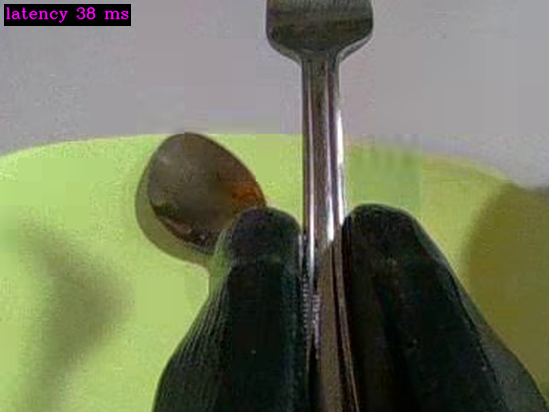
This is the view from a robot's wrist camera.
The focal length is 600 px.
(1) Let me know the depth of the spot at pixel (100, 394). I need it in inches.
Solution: 6.3in.
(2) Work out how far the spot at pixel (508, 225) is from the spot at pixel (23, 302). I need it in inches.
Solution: 6.4in.
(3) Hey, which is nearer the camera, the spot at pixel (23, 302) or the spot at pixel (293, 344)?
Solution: The spot at pixel (293, 344).
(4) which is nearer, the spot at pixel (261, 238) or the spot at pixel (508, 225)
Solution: The spot at pixel (261, 238).
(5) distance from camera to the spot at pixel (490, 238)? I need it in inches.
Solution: 8.3in.
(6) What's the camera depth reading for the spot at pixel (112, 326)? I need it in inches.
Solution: 7.0in.
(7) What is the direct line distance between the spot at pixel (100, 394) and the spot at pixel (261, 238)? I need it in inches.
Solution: 3.7in.
